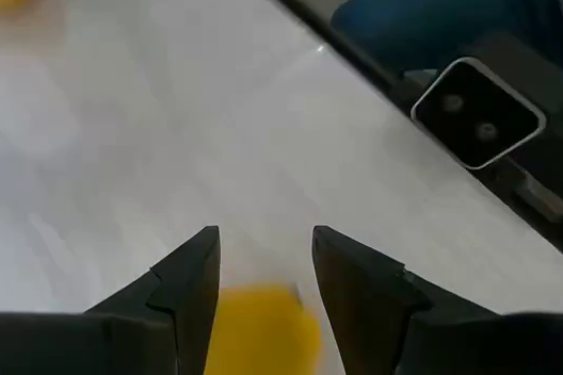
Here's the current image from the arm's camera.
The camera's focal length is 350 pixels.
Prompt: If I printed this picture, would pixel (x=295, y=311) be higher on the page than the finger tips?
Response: no

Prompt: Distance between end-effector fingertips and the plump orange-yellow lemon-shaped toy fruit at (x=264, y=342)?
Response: ~5.3 cm

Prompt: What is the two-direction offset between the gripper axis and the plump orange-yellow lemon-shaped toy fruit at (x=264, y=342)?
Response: right 0.1 cm; down 5.1 cm

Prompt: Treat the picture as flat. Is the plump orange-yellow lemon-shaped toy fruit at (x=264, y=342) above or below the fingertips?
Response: below

